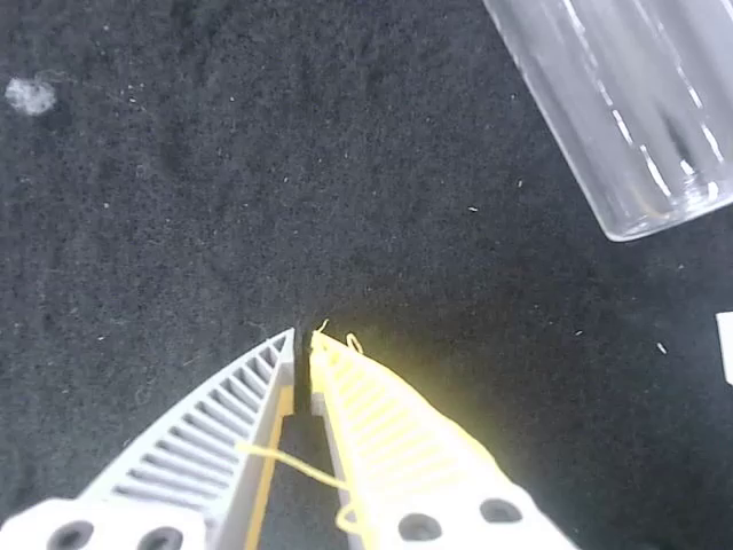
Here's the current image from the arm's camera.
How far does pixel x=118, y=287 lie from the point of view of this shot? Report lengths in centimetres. 14.0 cm
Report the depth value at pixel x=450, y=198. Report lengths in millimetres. 136 mm
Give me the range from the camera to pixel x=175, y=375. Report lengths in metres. 0.137 m
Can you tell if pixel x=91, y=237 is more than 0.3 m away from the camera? no
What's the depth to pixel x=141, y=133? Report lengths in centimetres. 14.3 cm
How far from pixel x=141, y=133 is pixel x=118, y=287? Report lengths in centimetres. 4.2 cm
